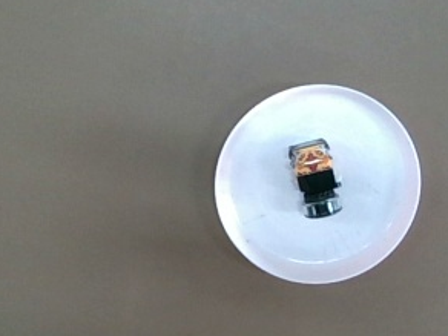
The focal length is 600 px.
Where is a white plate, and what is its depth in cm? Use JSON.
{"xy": [298, 247], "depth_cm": 56.3}
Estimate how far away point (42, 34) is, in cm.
53.3
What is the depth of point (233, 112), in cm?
54.5
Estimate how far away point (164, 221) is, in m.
0.563
